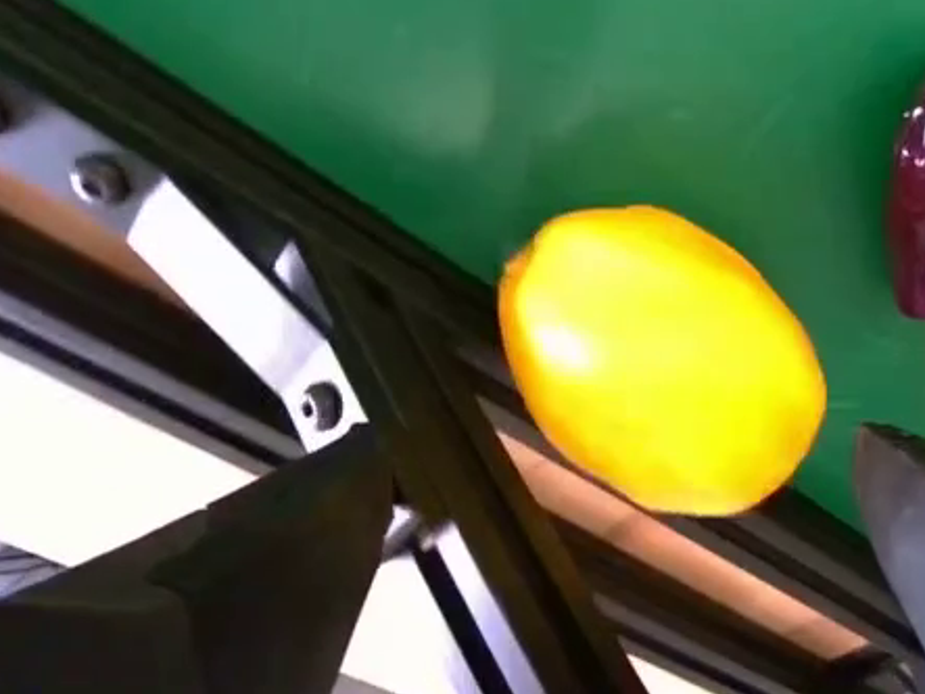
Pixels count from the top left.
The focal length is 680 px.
In the tool frame, what's the up-or-down component of the offset to the yellow lemon near (x=662, y=356) from the tool axis? Reply in plain English.
Target offset 1.2 centimetres up.
What's the horizontal offset of the yellow lemon near (x=662, y=356) from the tool tip in this view? Reply in plain English.
Just about 0.7 centimetres right.
